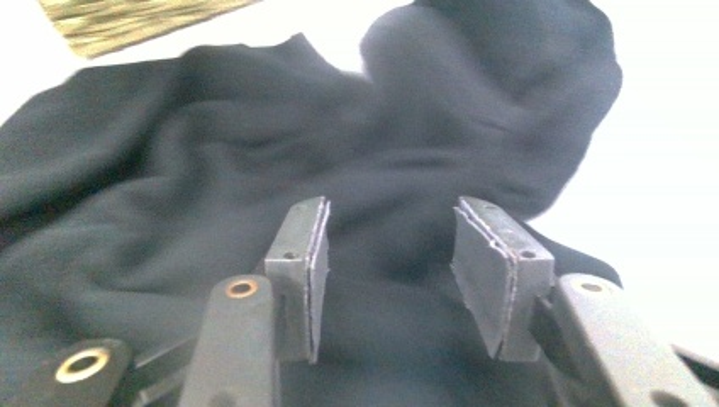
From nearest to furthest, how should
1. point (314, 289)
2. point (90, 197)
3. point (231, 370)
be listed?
point (231, 370) < point (314, 289) < point (90, 197)

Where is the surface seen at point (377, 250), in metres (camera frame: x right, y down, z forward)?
(0.008, 0.020, 0.152)

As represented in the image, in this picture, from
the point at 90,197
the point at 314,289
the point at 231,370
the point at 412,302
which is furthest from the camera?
the point at 90,197

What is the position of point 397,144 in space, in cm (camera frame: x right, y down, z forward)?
(1.9, -2.8, 18.1)

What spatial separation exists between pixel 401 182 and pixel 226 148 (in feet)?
0.282

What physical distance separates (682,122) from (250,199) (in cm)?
21.3

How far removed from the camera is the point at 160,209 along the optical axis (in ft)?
0.533

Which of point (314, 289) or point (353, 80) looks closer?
point (314, 289)

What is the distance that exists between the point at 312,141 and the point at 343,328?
92 millimetres

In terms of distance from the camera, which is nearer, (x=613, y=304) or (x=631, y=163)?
(x=613, y=304)

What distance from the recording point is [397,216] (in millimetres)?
159

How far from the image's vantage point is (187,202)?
165mm

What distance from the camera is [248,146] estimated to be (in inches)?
7.06

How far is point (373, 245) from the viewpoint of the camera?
0.153m

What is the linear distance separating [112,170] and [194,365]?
159 mm

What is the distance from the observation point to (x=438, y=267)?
150mm

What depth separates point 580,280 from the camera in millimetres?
68

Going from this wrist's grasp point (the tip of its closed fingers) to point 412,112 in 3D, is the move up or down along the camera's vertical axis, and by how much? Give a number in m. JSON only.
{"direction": "up", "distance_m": 0.052}

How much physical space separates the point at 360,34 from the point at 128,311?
18.7cm

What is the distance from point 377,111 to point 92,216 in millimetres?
139

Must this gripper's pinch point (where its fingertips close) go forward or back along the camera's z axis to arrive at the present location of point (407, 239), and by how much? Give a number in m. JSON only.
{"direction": "forward", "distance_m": 0.041}

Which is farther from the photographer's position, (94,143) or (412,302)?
(94,143)

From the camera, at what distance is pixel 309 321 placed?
0.073 metres

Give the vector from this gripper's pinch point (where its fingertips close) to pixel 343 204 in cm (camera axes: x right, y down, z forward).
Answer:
(-1.6, -0.6, 4.7)

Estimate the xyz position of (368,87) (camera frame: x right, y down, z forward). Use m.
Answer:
(0.005, -0.060, 0.191)

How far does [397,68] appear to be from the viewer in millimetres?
191

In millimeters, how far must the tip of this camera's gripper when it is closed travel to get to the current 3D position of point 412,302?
37
